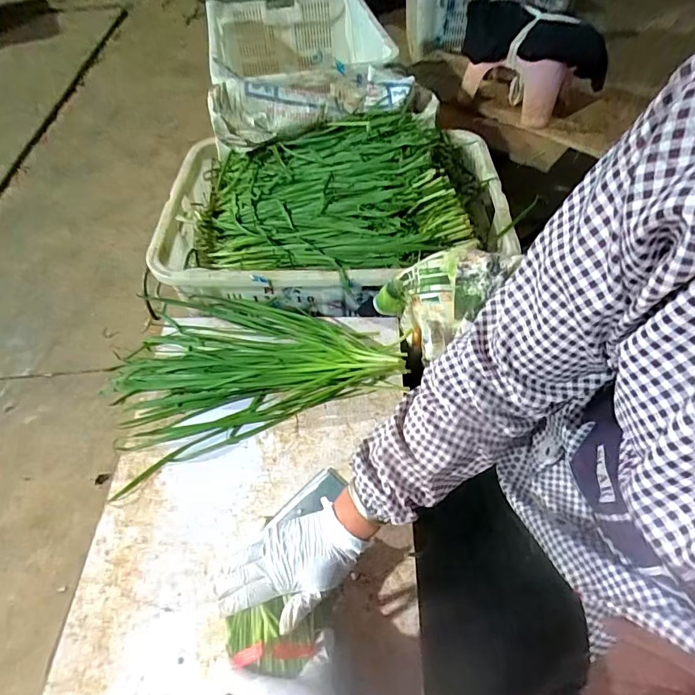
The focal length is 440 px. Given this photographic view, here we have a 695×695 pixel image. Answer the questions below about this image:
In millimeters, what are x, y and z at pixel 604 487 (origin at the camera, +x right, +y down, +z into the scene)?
(257, 140, 440)

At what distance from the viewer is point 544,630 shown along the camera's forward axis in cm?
68.3

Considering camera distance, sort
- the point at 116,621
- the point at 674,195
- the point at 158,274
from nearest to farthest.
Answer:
the point at 674,195
the point at 116,621
the point at 158,274

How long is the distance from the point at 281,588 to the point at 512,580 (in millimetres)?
434

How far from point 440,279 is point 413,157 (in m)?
0.324

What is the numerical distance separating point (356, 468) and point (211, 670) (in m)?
0.269

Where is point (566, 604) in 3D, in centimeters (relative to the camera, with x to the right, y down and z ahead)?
(34.0, 39.9, 68.0)

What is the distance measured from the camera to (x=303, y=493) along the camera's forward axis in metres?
0.583

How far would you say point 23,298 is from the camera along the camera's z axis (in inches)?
47.04

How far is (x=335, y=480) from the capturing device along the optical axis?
592mm

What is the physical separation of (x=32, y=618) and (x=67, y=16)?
197.5 cm

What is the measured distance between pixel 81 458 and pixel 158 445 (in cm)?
45.0

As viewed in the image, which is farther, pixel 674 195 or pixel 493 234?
pixel 493 234

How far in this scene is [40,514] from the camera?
88.4cm

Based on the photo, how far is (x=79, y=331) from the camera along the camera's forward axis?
111.5 cm

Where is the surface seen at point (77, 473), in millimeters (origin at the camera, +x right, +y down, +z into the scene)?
(-573, 267, 930)

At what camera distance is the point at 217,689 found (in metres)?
0.436

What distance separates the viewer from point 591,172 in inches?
11.90

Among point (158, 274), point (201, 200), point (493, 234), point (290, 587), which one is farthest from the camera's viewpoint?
point (201, 200)

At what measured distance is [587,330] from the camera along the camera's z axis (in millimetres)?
316

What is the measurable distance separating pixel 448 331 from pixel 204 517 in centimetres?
41.4

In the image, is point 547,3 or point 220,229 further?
point 547,3
